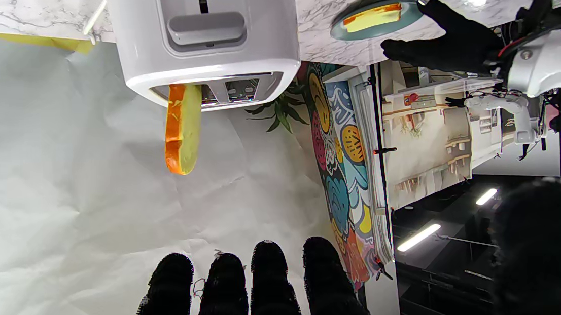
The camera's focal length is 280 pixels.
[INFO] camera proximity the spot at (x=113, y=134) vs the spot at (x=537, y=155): The spot at (x=113, y=134)
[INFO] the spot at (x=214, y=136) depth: 37.3 inches
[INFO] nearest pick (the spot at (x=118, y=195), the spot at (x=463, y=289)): The spot at (x=118, y=195)
